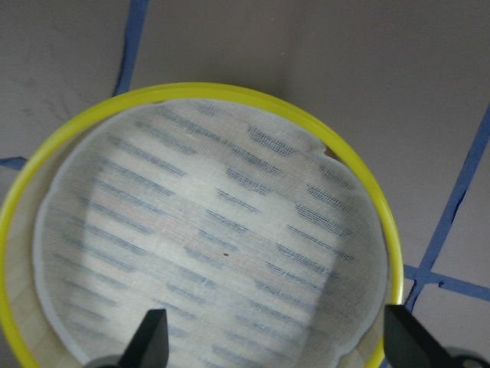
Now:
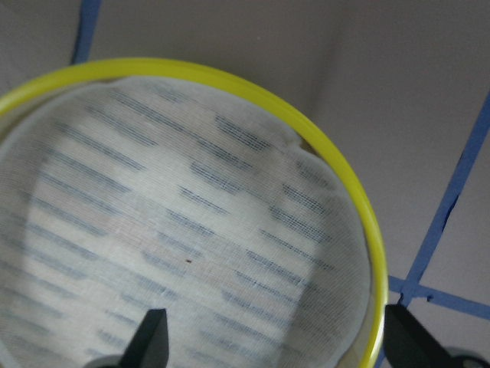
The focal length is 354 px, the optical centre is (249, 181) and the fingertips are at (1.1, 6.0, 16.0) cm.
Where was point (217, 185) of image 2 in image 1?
[249, 187]
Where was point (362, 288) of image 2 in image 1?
[380, 275]
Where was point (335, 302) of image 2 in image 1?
[356, 288]
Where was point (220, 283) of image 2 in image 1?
[254, 273]
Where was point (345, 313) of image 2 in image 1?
[365, 297]
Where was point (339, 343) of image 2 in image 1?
[360, 324]
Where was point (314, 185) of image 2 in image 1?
[336, 186]
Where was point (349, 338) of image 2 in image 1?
[369, 319]
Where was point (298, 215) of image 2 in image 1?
[322, 212]
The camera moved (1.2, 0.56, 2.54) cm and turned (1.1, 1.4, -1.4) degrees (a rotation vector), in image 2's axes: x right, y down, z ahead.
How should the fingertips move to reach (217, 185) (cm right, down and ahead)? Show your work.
Match in image 1: (249, 187)
Lens distortion: small
Corrected for the turn = (249, 187) rotated by (-1.1, -1.4, 1.4) degrees = (240, 194)
Disparity in x = 240 - 217 = 23 px
Pixels from centre = 240 - 249 = -9 px
Depth = (focal length · move right - pixels from centre · move ahead) / disparity = (354 · 1.2 - (-9) · 2.54) / 23 = (424.8 - (-22.86)) / 23 = 447.66 / 23 = 19.5 cm
Right of the camera = (x - centre x) · depth / focal length = (217 - 249) · 19.5 / 354 = -1.8 cm
Down from the camera = (y - centre y) · depth / focal length = (185 - 181) · 19.5 / 354 = 0.2 cm
From the fingertips = (right, down, depth) - fingertips = (-1.8, 0.2, 19.5) - (1.1, 6.0, 16.0) = (-2.9, -5.8, 3.5) cm
Between the fingers? no
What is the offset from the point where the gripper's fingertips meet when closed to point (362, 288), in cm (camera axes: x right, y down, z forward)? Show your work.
Match in image 1: (380, 275)
Lens distortion: small
Corrected for the turn = (380, 275) rotated by (-1.1, -1.4, 1.4) degrees = (369, 285)
Disparity in x = 369 - 362 = 7 px, too small to triangulate
Estimated depth ≈ 19.5 cm
Right of the camera = (x - centre x) · depth / focal length = (362 - 249) · 19.5 / 354 = 6.2 cm
Down from the camera = (y - centre y) · depth / focal length = (288 - 181) · 19.5 / 354 = 5.9 cm
From the fingertips = (right, down, depth) - fingertips = (6.2, 5.9, 19.5) - (1.1, 6.0, 16.0) = (5.1, -0.1, 3.5) cm
Between the fingers? no
